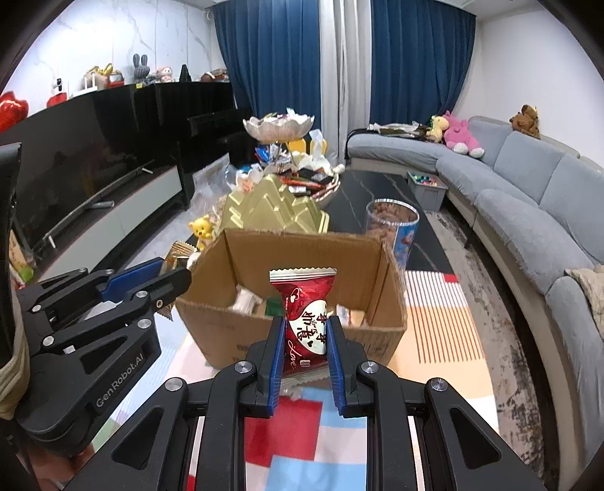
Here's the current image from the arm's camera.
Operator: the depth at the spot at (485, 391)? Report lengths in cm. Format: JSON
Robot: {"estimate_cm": 23.6}
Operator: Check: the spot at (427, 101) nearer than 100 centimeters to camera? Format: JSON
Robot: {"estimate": false}
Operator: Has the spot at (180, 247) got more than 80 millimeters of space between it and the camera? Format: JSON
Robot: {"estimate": true}
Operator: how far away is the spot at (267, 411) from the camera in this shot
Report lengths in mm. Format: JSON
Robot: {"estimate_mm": 65}
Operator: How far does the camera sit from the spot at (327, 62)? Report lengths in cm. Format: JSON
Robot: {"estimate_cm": 179.2}
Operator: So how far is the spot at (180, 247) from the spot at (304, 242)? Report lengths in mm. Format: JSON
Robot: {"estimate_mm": 184}
